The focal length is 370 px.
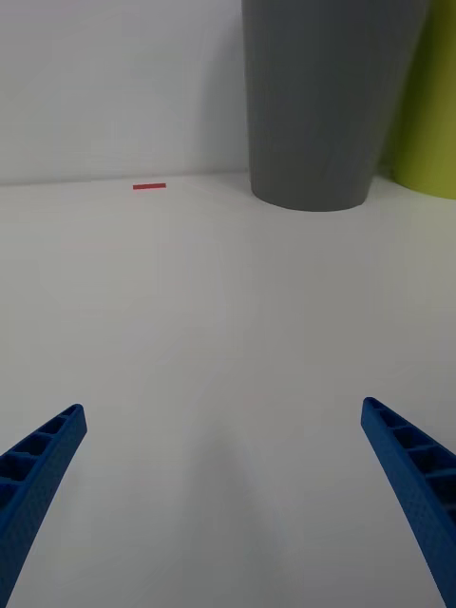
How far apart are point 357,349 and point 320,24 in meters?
0.295

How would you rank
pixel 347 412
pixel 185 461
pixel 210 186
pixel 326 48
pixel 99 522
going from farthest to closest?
pixel 210 186 > pixel 326 48 > pixel 347 412 > pixel 185 461 > pixel 99 522

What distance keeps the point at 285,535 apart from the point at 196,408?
3.08 inches

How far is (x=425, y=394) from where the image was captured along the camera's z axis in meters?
0.212

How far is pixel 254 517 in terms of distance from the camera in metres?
0.155

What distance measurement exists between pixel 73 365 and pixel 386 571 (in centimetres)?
19.5

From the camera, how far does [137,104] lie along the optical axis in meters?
0.501

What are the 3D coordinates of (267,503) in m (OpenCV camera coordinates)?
(0.018, 0.085, 0.160)

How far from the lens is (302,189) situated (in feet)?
1.435

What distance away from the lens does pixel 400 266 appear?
0.339 m

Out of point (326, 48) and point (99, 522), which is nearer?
point (99, 522)

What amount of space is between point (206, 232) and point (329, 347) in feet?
0.677

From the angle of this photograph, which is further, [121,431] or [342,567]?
[121,431]

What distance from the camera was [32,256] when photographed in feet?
1.186

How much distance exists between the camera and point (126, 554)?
0.473 ft

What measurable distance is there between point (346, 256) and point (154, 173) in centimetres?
33.9

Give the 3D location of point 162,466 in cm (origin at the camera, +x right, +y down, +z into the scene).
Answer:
(-3.0, 7.6, 17.6)

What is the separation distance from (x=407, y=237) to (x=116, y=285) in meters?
0.296

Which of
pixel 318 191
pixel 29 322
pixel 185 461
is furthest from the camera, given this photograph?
pixel 318 191

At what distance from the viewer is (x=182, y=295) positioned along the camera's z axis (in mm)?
303

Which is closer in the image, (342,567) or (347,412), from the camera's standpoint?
(342,567)

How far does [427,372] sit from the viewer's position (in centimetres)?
22.7

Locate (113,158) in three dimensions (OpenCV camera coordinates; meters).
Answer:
(-0.164, -0.214, 0.537)
